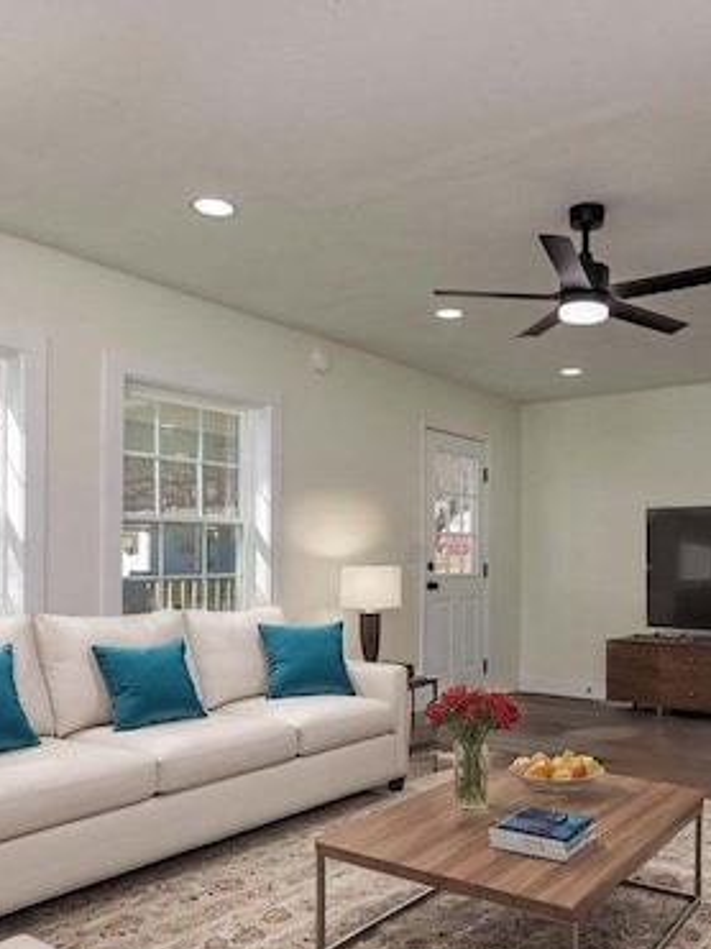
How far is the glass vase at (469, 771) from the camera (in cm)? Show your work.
Endpoints: (471, 741), (471, 811)
Physical size: about 22.9 cm
Size in pixels = 811 - 741 = 70 px
Focal length: about 830 px
Distance = focal length * physical size / size in pixels = 830 * 22.9 / 70 = 271.5 cm
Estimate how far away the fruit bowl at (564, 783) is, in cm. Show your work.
Endpoints: (512, 774), (604, 772)
Physical size: about 31.5 cm
Size in pixels = sqrt((604 - 512)^2 + (774 - 772)^2) = 92 px
Distance = focal length * physical size / size in pixels = 830 * 31.5 / 92 = 284.2 cm
